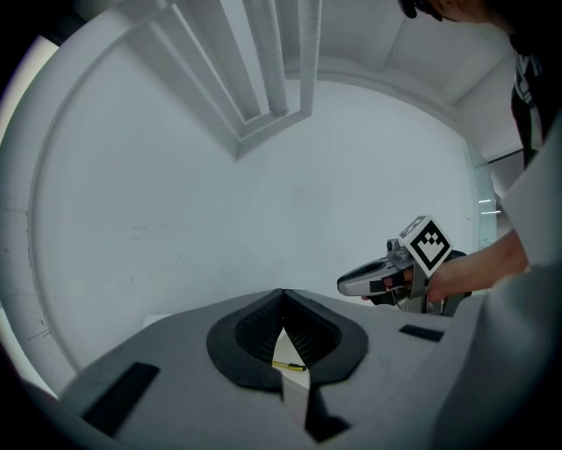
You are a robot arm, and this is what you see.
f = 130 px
range to the spot at 206,206 (centimetres):
65.9
the spot at 237,168 distance from lens (centimetres):
89.2
closer: the spot at 190,289 or the spot at 161,208:
spot at 161,208
the spot at 321,215 camera depth (centimetres):
80.0
camera depth of the spot at 338,142 (centimetres):
80.6
the spot at 353,160 depth value (centimetres):
78.7
